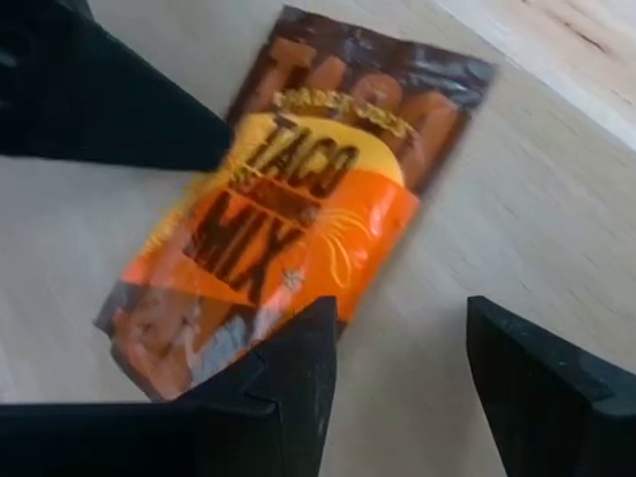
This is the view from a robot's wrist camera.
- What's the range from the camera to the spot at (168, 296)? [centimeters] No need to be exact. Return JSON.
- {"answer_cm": 12}
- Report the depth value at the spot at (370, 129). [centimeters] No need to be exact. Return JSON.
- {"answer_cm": 11}
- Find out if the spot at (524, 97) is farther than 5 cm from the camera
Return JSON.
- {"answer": true}
